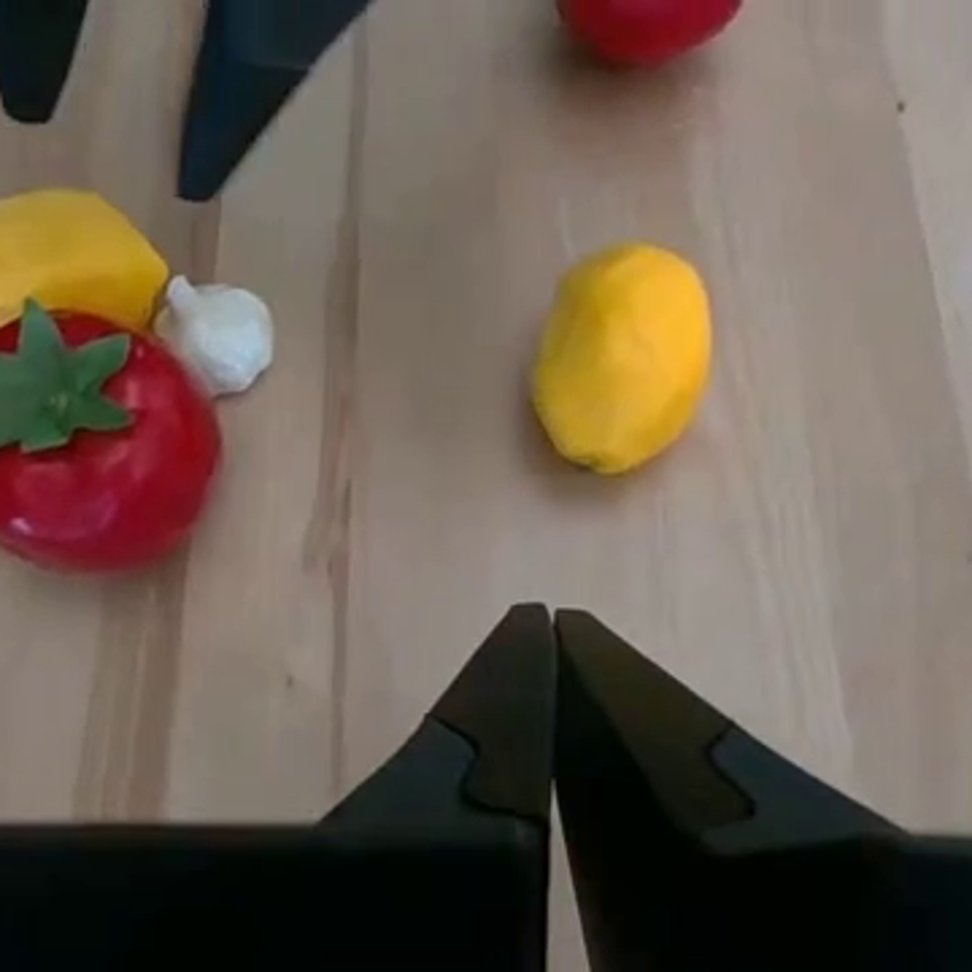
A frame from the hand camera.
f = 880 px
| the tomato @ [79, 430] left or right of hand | left |
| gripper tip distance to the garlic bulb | 18.0 centimeters |
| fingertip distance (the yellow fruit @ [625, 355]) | 13.2 centimeters |
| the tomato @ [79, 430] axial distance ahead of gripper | 10.1 centimeters |
